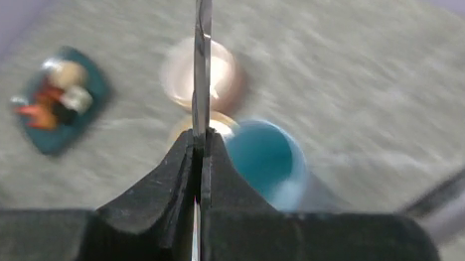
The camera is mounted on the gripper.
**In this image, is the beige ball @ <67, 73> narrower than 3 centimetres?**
No.

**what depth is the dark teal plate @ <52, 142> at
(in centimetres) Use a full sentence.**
Seen from the camera, the dark teal plate @ <52, 142> lies at a depth of 70.6 centimetres.

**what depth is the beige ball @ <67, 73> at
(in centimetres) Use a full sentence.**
The beige ball @ <67, 73> sits 73.3 centimetres from the camera.

